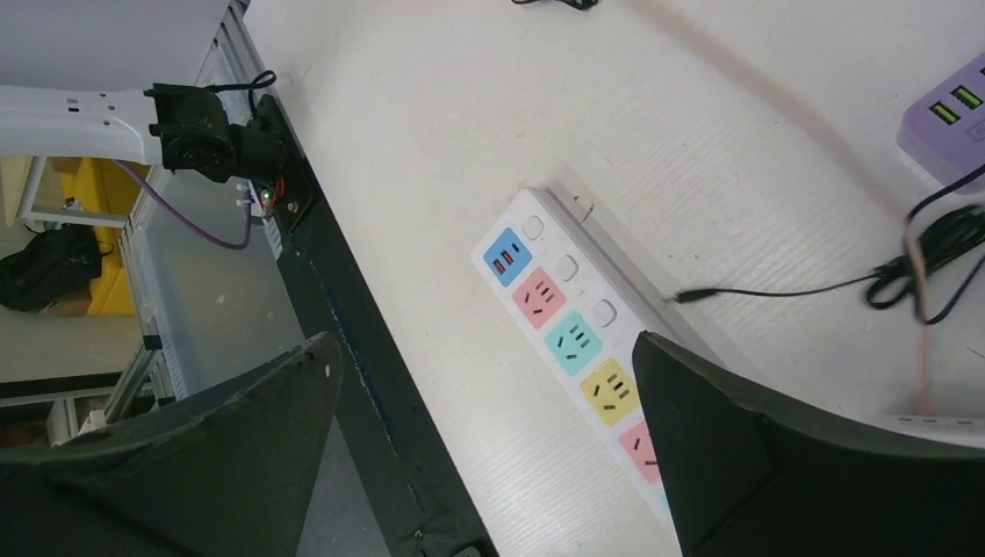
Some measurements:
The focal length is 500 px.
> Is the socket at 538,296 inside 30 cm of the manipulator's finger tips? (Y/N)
Y
